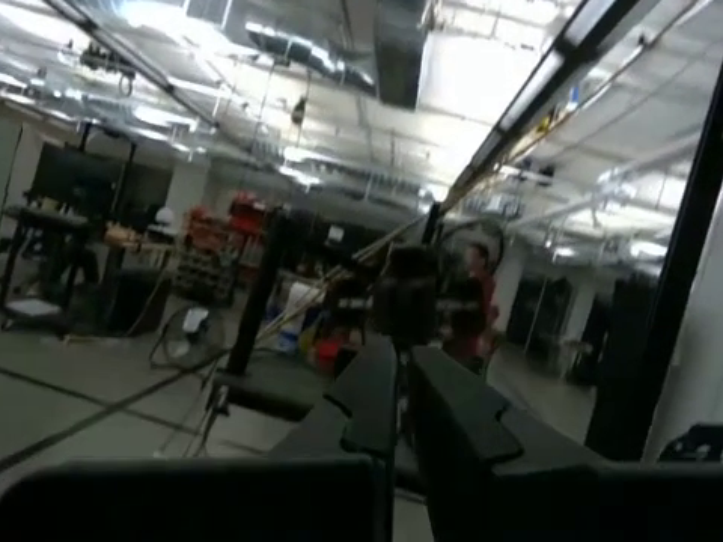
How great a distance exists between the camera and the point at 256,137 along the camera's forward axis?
4.750 meters

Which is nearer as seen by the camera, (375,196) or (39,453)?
(39,453)

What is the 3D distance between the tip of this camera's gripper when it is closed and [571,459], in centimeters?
5.5

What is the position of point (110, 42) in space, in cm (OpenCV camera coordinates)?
(-201.7, -183.5, 390.9)

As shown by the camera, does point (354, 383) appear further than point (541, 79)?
No

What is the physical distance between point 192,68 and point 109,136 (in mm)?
1199

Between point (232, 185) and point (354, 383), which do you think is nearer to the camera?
point (354, 383)

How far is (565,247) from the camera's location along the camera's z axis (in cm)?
426.6

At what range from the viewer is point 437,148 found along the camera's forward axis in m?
4.599

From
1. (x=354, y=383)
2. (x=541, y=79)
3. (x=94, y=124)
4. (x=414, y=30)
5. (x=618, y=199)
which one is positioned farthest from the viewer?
(x=94, y=124)

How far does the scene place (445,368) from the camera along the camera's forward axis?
0.088 metres

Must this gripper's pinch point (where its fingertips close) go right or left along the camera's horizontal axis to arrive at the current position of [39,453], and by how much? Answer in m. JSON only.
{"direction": "left", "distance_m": 1.391}

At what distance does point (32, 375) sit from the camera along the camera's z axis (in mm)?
2699

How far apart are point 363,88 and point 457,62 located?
86.1 centimetres

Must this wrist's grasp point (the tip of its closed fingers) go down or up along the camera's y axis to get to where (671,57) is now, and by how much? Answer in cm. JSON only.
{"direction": "up", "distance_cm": 128.1}

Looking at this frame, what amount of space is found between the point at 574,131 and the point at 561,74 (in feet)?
3.974

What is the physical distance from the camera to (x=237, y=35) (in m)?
3.526

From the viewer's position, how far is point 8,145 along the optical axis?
4493 mm

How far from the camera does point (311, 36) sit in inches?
137.87

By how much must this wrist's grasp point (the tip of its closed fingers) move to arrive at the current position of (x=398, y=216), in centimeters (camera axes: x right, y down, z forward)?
(34.2, -54.4, 456.8)

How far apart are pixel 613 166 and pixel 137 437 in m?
4.088

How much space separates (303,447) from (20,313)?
415.2 cm

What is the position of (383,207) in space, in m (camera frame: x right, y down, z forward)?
(0.209, -0.614, 4.700)

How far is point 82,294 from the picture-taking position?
390.5 centimetres

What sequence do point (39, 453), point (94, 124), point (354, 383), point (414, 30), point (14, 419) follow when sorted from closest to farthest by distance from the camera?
1. point (354, 383)
2. point (39, 453)
3. point (14, 419)
4. point (414, 30)
5. point (94, 124)

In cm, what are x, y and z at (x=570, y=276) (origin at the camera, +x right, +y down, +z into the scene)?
(182.0, 4.7, 424.1)

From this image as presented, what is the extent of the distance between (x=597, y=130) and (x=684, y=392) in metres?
2.022
